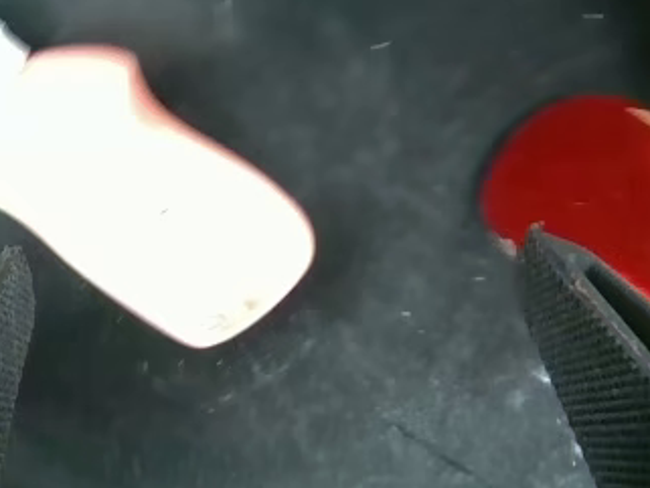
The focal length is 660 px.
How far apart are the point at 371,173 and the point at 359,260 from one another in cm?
3.4

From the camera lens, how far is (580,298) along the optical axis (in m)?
0.104

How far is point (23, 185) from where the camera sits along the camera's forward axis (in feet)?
0.487

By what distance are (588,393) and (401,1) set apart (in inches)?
4.67

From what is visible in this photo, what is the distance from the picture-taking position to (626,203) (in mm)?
183

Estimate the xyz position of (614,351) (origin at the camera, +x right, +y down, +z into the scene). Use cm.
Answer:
(3.9, 1.5, 9.6)

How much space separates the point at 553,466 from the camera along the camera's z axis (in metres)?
0.346

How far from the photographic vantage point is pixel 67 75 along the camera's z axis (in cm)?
14.5

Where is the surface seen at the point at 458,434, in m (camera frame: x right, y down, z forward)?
(0.060, 0.087, 0.308)

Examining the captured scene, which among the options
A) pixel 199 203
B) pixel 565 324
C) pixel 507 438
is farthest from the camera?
pixel 507 438

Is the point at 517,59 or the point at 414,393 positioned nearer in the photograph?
the point at 517,59

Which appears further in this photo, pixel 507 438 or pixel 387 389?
pixel 507 438

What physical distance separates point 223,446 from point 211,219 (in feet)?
0.450

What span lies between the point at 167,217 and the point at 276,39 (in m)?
0.056

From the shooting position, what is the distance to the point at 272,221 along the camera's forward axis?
18.2 cm

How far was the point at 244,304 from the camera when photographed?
18.8cm

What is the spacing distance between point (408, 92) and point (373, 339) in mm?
99

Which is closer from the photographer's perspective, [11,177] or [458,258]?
[11,177]

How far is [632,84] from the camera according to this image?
0.221 meters

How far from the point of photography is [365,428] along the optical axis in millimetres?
289

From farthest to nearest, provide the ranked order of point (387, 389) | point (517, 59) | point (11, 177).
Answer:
point (387, 389)
point (517, 59)
point (11, 177)

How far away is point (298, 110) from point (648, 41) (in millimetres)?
107

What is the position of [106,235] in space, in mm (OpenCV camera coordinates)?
(-56, -2, 161)
